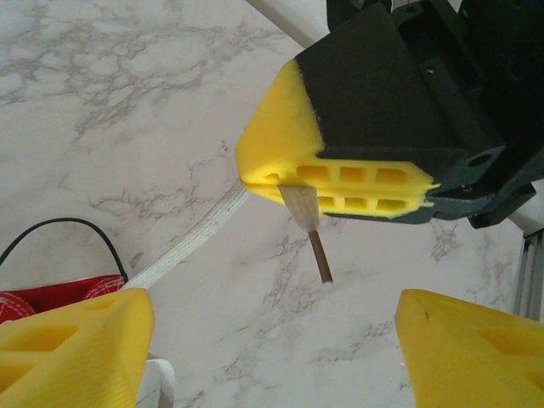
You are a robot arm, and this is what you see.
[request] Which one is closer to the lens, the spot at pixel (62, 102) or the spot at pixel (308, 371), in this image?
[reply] The spot at pixel (308, 371)
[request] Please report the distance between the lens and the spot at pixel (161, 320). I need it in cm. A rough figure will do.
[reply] 24 cm
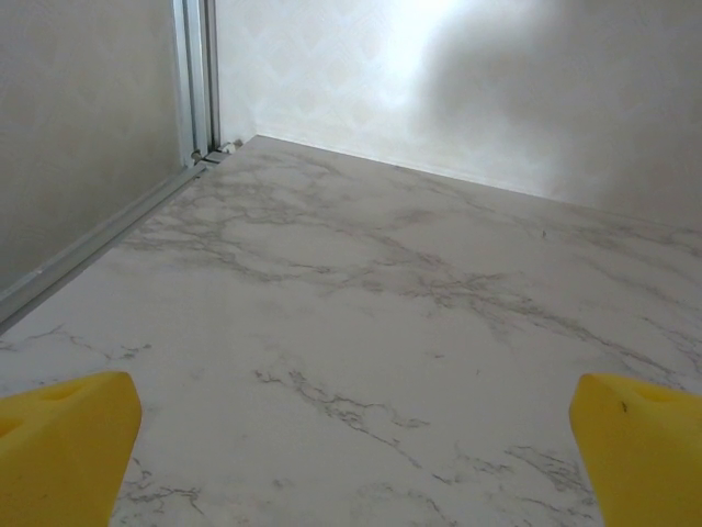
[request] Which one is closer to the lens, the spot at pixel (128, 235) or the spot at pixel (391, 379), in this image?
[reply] The spot at pixel (391, 379)
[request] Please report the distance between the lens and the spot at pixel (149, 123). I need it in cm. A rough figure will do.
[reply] 44 cm
